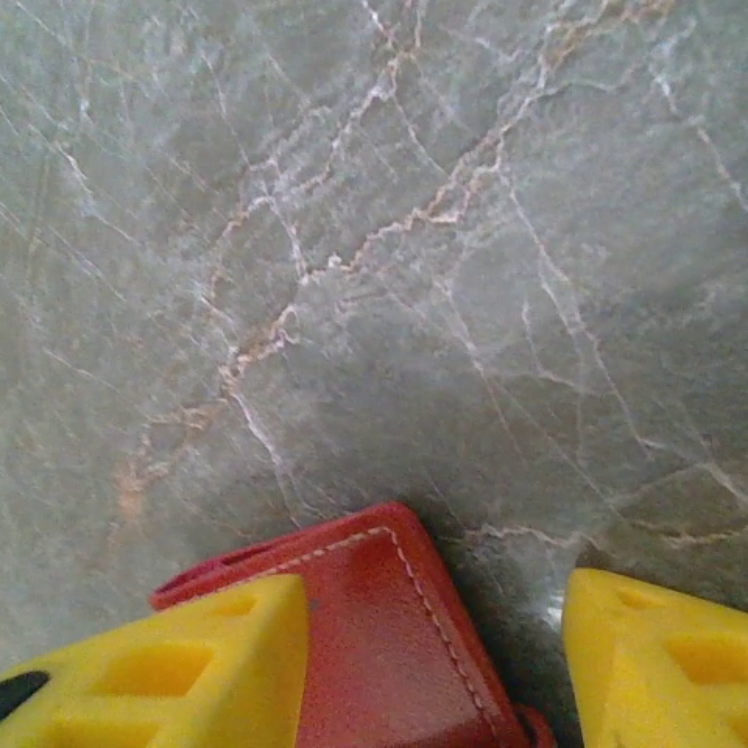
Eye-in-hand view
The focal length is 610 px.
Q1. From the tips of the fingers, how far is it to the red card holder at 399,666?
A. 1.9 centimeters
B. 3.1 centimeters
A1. A

